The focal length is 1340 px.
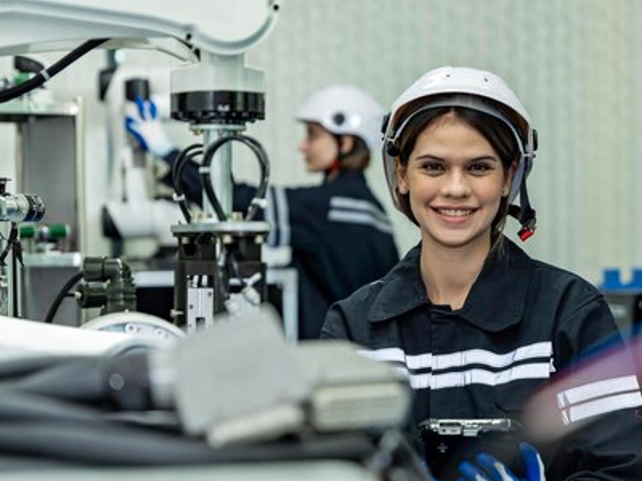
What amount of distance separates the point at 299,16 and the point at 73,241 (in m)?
1.84

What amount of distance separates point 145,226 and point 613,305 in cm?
182

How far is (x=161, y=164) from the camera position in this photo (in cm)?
554

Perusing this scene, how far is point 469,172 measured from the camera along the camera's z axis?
7.41 ft

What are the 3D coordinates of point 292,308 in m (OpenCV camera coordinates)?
(-0.10, 0.25, 4.85)

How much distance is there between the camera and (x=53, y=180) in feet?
16.9

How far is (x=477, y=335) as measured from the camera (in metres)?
2.17

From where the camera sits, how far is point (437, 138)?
2241 mm

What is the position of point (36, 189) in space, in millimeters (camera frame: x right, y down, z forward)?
(-1093, -194, 5166)

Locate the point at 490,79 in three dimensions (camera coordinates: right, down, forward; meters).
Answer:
(0.28, -0.27, 2.20)

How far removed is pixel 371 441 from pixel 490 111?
1157 millimetres

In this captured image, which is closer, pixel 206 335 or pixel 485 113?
pixel 206 335

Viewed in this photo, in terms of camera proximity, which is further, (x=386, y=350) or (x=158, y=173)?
(x=158, y=173)

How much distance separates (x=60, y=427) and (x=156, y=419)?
0.10 m

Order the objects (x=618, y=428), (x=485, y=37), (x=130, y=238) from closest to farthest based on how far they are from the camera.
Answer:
(x=618, y=428) → (x=130, y=238) → (x=485, y=37)

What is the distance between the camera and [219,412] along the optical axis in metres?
1.01

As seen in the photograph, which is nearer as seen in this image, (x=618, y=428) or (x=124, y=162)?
(x=618, y=428)

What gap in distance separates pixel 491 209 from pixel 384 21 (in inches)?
171

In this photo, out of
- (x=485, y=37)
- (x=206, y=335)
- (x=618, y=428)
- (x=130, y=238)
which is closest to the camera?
(x=206, y=335)

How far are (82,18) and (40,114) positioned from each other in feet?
11.2

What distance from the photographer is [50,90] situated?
18.0ft

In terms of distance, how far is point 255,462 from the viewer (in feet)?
3.33

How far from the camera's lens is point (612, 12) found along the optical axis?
22.1 feet
